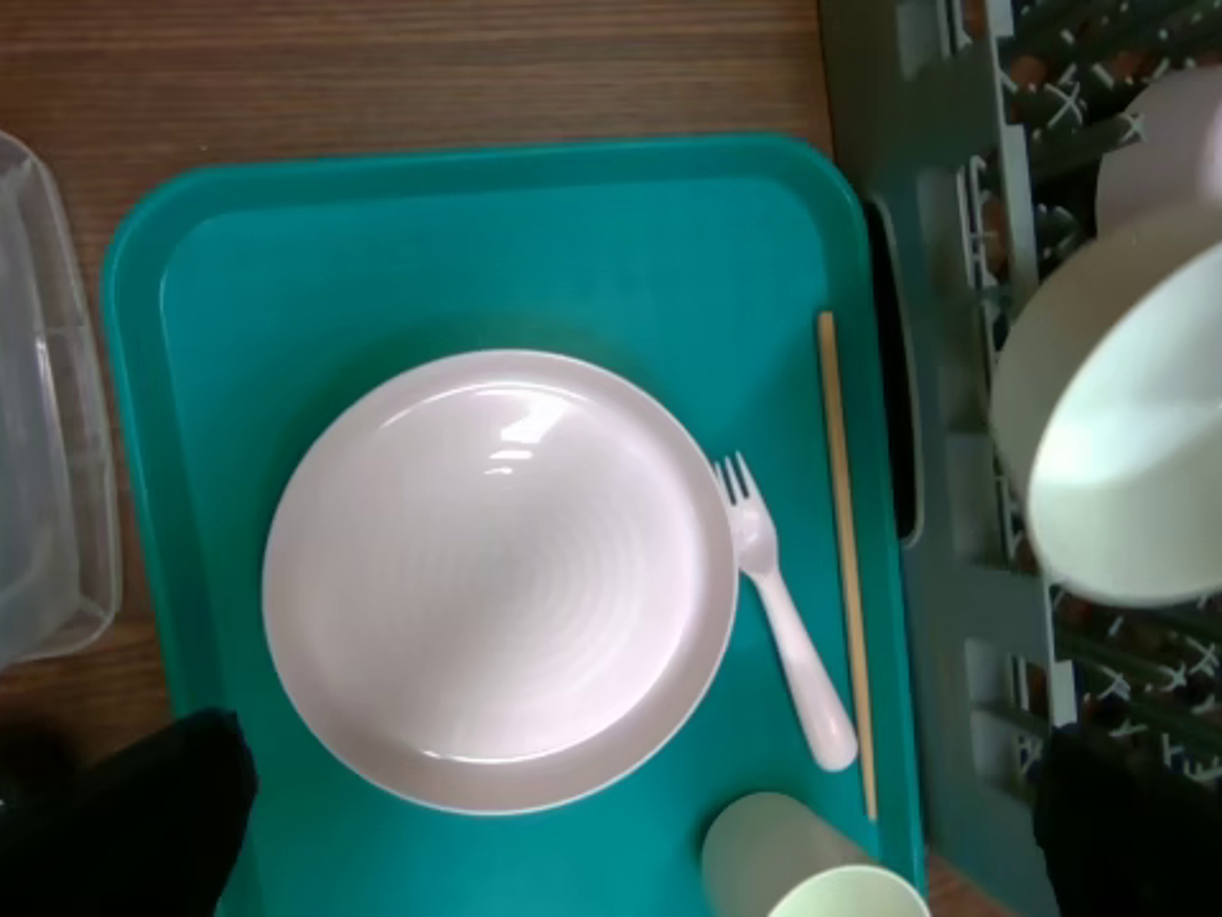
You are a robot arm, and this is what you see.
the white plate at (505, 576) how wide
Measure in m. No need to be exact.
I'd say 0.19 metres.
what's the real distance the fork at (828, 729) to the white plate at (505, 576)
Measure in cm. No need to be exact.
It comes to 16 centimetres.
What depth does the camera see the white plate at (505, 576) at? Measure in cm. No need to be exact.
About 34 centimetres.
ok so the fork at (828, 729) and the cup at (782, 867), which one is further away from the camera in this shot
The fork is deeper.
